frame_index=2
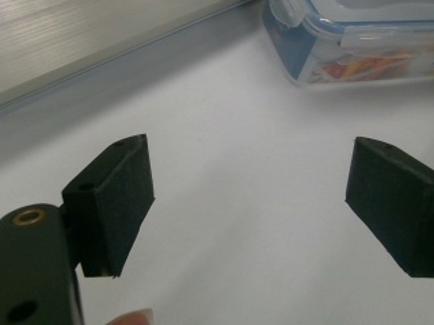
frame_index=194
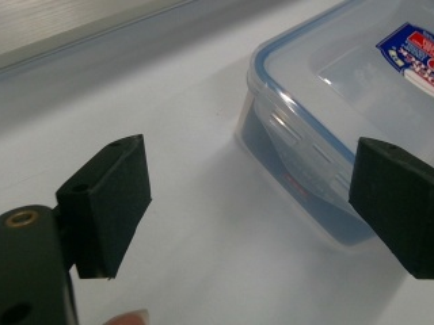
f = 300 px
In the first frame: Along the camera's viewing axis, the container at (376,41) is 219 millimetres out.
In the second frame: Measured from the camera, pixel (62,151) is 179 millimetres away.
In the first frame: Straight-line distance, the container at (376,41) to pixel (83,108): 228 millimetres.
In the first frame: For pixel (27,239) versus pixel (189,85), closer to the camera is pixel (27,239).
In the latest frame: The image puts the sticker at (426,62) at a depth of 163 millimetres.
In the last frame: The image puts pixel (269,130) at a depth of 151 millimetres.
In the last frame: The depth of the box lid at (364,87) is 148 millimetres.
